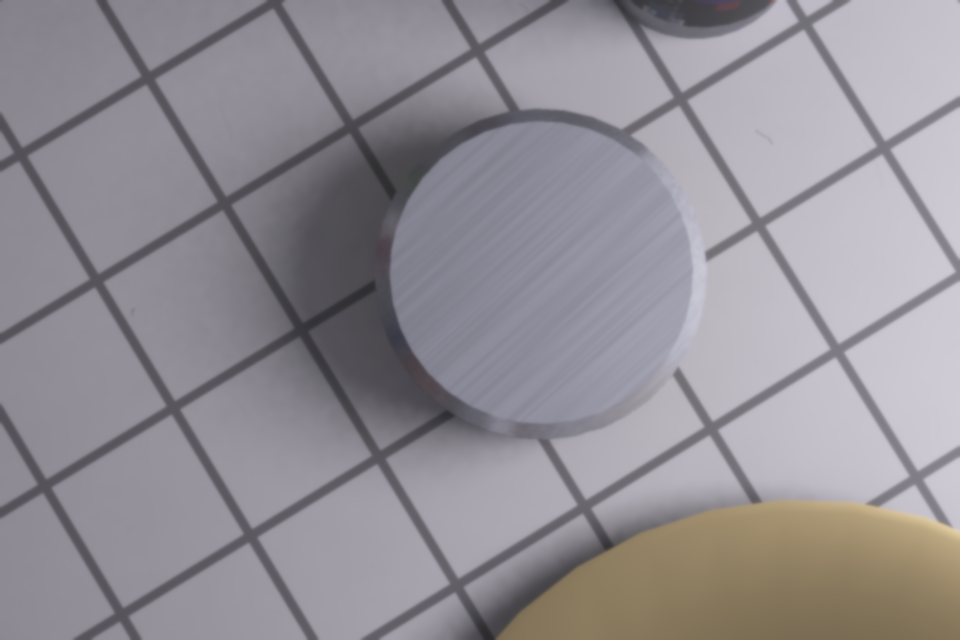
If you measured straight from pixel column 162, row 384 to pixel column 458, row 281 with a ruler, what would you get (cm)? 9.2 cm
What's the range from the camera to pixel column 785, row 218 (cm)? 48.3 cm
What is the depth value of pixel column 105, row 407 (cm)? 47.8 cm
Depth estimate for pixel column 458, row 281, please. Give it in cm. 44.6 cm
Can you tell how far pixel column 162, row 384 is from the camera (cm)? 47.9 cm
